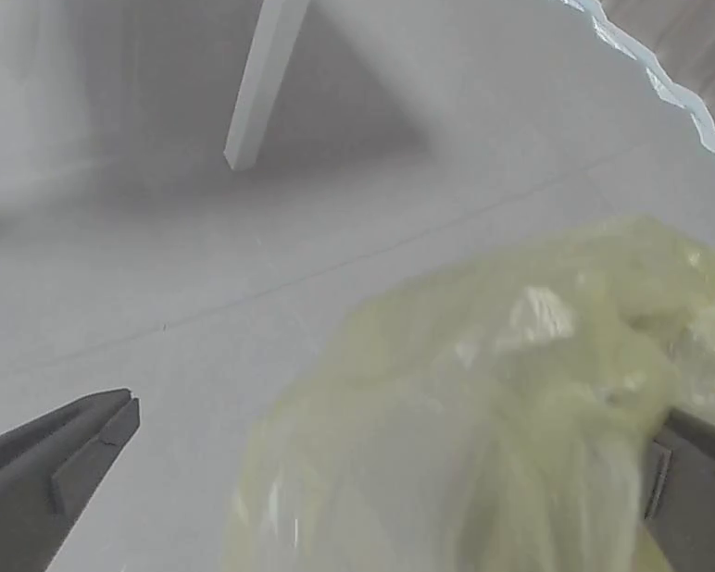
Need to know if pixel (370, 102) is further from the camera than pixel (103, 84). Format: JSON
=> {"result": true}
Compute the depth of pixel (205, 98) in camera coordinates. (Unit: centimetres) Format: JSON
=> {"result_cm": 49.4}
Is pixel (4, 223) nearer than 20 cm to the camera or not? Format: JSON
=> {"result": false}
Compared with pixel (219, 504), is pixel (90, 424) farther from the camera? Format: JSON
=> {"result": false}
What's the depth to pixel (252, 68) in centimetres? Format: JSON
=> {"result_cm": 36.6}
How much is the distance from pixel (219, 504) to pixel (370, 102) in centimetres? Format: JSON
=> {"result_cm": 48.6}
